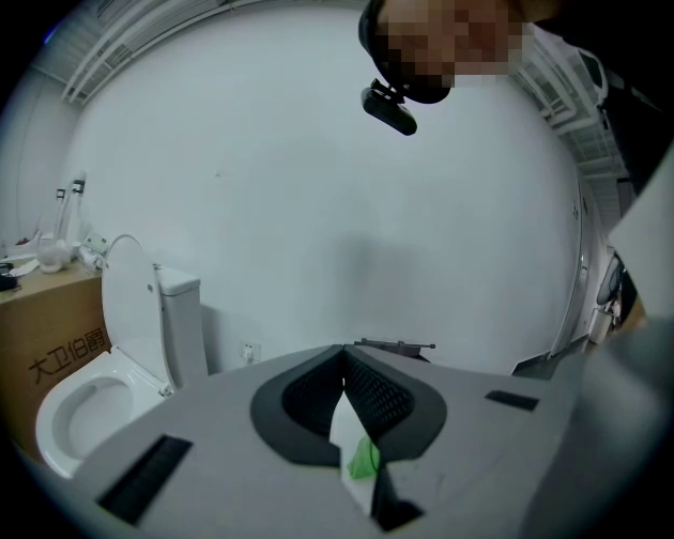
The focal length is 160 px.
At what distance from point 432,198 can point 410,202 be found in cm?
9.4

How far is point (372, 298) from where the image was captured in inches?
20.76

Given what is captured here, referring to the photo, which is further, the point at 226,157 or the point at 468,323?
the point at 468,323

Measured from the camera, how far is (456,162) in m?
0.471

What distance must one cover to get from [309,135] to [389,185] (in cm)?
31.4

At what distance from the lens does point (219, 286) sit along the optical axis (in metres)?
0.492

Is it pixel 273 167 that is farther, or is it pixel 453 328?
pixel 453 328

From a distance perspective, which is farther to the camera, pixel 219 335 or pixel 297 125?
pixel 219 335

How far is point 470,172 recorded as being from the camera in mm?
479

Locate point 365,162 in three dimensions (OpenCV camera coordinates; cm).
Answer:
(9.1, -34.8, 46.0)

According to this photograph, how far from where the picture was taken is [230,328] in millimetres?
515

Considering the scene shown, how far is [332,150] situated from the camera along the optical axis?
44.9cm

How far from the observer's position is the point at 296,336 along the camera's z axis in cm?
53.3

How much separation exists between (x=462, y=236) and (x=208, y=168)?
0.968 metres

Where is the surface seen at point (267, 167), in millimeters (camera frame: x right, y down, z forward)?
(-223, -330, 446)

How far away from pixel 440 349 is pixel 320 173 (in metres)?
0.816

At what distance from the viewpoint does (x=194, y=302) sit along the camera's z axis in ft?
1.217

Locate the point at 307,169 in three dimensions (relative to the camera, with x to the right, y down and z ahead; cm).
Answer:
(-9.2, -31.4, 45.4)

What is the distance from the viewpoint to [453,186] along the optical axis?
19.05 inches

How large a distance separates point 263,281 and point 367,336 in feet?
1.327

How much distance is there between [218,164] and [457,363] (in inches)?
50.87
